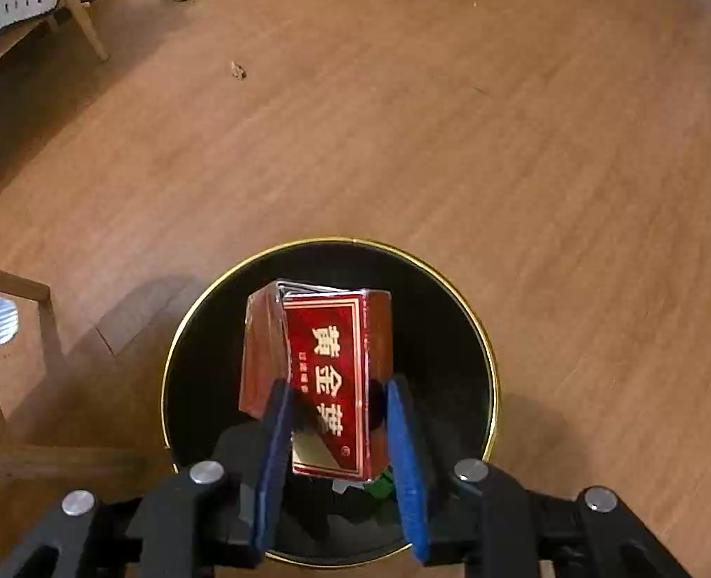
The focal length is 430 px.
(1) How far does the surface at <366, 40> lie from the point of view of this shot (millimetres)? No need to be exact.
Solution: 852mm
(2) What is the distance between the camera and the surface at <146, 440> (millimetres)? No need to be exact.
Solution: 531mm
(3) Can you measure the surface at <465, 143> to the surface at <366, 40> (millimetres)? No need to be exact.
Solution: 382mm
(4) Is the surface at <63, 270> nearer to the camera than the surface at <442, 54>, or the other way round?
Solution: The surface at <63, 270>
(5) If I'm looking through this camera, how far away is the surface at <465, 143> (millimetres)? No need to be exact.
Solution: 695mm
(6) What's the as-the-crow-flies distance from the surface at <146, 440> to the surface at <64, 364> (millimetres)? No need to be exact.
Solution: 215mm
(7) Which of the surface at <64, 364> and the surface at <475, 0> is at the front, depth-wise?
Solution: The surface at <64, 364>
